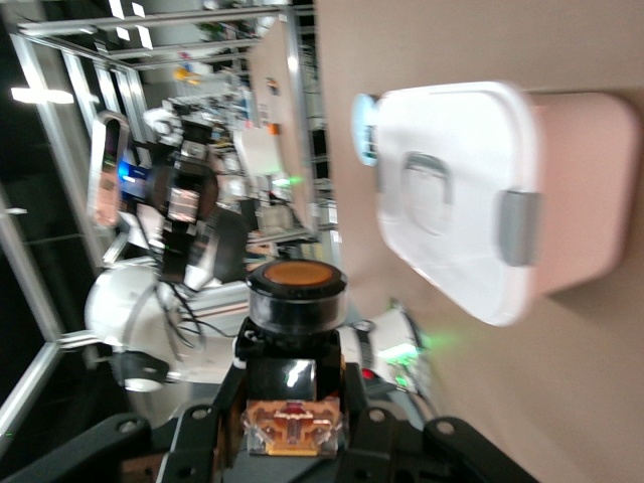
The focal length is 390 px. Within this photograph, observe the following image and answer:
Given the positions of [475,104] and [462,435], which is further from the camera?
[475,104]

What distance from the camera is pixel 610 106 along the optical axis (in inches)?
13.58

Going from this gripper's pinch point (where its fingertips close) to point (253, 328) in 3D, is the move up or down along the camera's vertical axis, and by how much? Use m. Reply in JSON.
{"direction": "up", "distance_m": 0.028}

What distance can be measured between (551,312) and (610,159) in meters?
0.236

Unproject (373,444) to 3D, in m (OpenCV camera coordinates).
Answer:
(0.013, 0.053, 0.103)

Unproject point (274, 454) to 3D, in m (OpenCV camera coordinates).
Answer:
(-0.018, 0.075, 0.138)

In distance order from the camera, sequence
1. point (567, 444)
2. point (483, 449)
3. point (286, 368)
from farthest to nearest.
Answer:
point (567, 444) > point (286, 368) > point (483, 449)

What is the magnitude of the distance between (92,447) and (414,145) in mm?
448

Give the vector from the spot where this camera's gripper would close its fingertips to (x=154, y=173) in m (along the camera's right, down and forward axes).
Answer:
(-0.141, -0.122, 0.182)

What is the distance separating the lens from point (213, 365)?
0.595m

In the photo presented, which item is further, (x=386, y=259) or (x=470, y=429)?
(x=386, y=259)

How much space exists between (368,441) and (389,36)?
87.9 centimetres

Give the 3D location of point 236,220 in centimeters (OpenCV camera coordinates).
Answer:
(-9.2, -2.3, 41.1)

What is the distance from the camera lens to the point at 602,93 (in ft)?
1.261

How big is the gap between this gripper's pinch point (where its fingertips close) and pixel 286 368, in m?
0.034

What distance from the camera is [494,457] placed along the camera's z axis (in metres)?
0.098

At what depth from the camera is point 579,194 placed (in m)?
0.341

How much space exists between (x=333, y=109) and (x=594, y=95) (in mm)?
1067

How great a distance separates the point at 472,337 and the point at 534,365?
0.160m

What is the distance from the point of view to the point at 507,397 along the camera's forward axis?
64.3 centimetres

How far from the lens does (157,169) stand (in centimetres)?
34.7

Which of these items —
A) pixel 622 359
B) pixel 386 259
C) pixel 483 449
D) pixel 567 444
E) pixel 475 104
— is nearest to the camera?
pixel 483 449

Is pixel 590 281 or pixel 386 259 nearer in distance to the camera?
pixel 590 281

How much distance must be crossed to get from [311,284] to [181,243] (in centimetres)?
26.6

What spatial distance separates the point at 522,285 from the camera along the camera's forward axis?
1.137 ft

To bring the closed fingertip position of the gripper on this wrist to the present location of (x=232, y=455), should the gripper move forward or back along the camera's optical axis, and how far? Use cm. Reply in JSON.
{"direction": "back", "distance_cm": 3.6}

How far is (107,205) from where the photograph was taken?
347 mm
